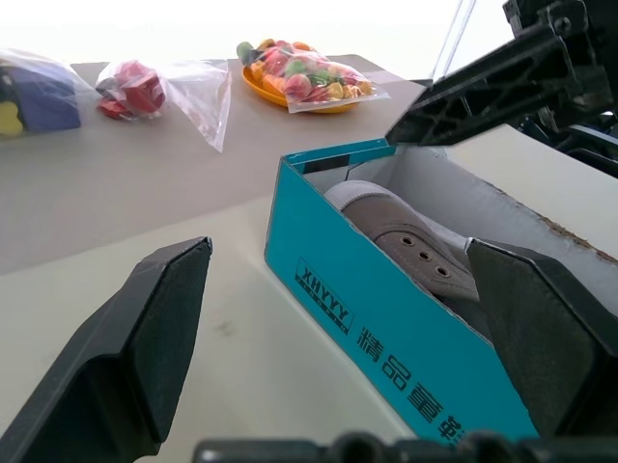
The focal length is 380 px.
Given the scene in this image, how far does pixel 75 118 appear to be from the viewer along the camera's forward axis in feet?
1.289

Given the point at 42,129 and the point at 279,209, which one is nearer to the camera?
the point at 279,209

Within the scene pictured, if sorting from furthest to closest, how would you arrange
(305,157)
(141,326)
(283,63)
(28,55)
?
(283,63), (28,55), (305,157), (141,326)

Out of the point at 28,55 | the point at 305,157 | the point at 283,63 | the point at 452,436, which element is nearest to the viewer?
the point at 452,436

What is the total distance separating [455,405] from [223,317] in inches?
5.95

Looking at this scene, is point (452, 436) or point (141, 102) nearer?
point (452, 436)

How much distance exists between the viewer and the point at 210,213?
1.119ft

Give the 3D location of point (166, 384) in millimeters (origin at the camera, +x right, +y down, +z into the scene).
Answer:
(-27, 28, 71)

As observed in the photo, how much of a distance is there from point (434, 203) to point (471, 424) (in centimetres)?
18.2

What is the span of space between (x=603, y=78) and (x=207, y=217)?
0.284 meters

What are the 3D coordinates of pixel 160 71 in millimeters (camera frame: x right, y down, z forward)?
(-165, -185, 422)

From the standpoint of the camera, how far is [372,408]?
22.8 cm

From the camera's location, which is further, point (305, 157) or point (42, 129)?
point (42, 129)

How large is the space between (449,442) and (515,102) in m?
0.171

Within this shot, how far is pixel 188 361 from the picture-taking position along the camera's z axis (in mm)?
83

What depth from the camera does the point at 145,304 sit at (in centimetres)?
6.6

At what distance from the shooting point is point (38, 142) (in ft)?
1.247

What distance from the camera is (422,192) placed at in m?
0.323

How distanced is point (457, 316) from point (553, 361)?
0.108m

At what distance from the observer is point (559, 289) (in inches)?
2.71

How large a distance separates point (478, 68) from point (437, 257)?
114 mm

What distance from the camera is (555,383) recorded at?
0.222 ft

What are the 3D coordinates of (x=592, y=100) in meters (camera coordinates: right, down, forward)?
(0.111, -0.053, 0.145)
